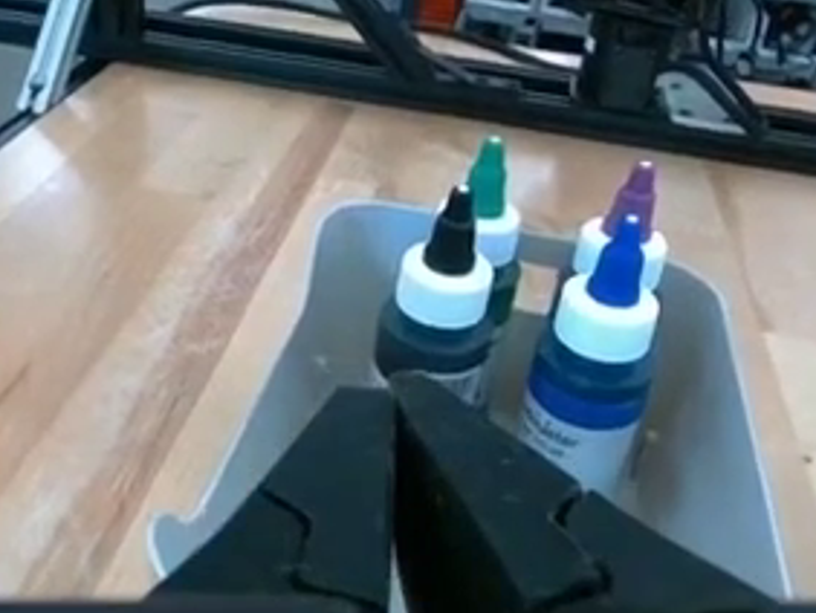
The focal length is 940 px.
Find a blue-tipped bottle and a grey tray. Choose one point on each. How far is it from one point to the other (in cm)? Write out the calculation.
Blue-tipped bottle: pixel (591, 371), depth ≈ 26.6 cm
Grey tray: pixel (701, 484), depth ≈ 26.9 cm
Gap across the image ≈ 4.7 cm
Depth gap = 26.9 − 26.6 = 0.3 cm
Total distance = √(gap across the image² + depth gap²) = √(4.7² + 0.3²) = 4.7 cm
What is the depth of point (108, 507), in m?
0.316
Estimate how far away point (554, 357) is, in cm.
27.3
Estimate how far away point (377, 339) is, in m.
0.292
